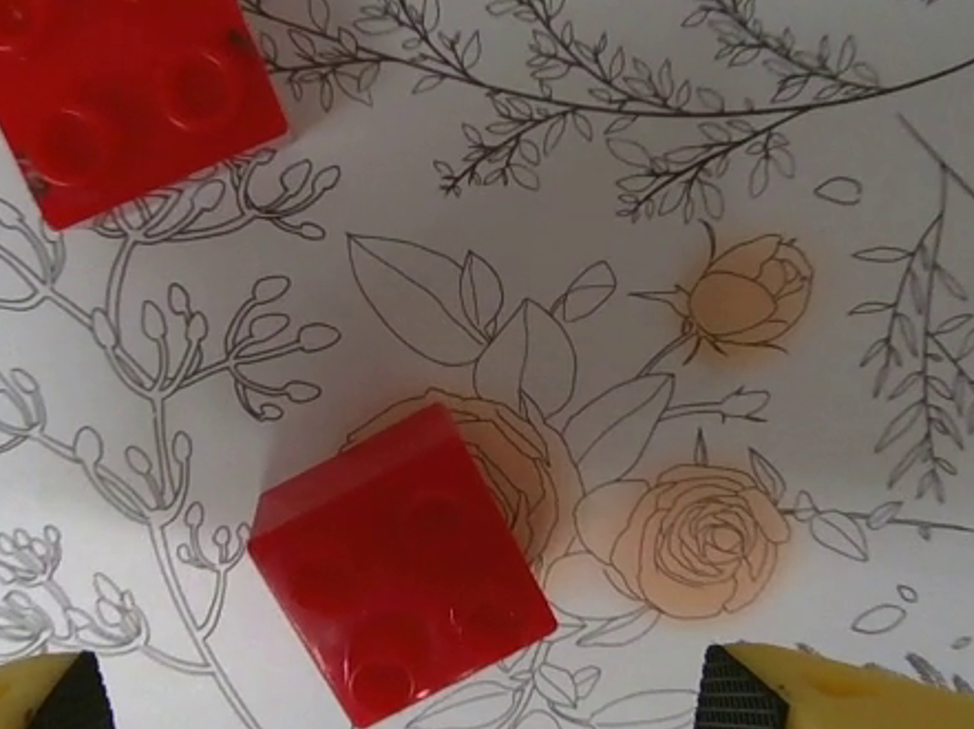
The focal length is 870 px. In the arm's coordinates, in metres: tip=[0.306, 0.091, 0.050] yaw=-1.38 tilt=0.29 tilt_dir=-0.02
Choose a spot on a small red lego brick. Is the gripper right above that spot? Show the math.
Small red lego brick: at (102, 29)
Where the gripper would land: (394, 611)
Offset right in the image ~ -0.032 m
Offset up in the image ~ 0.072 m
Image right, in the arm's axes = (cos(yaw), sin(yaw)) = (cos(-1.38), sin(-1.38)) = (0.190, -0.982)
Image up, in the arm's axes = (-sin(yaw), cos(yaw)) = (0.982, 0.190)
Move = offset right * image right + offset up * image up = -0.032 * (0.190, -0.982) + 0.072 * (0.982, 0.190) = (0.065, 0.045) m
Goal = tip + move = (0.306, 0.091) + (0.065, 0.045) = (0.371, 0.136) m
Distance to move = sqrt(0.065**2 + 0.045**2) = 0.079 m
Lined up (within 0.02 m)? 0.079 >= 0.02, so no
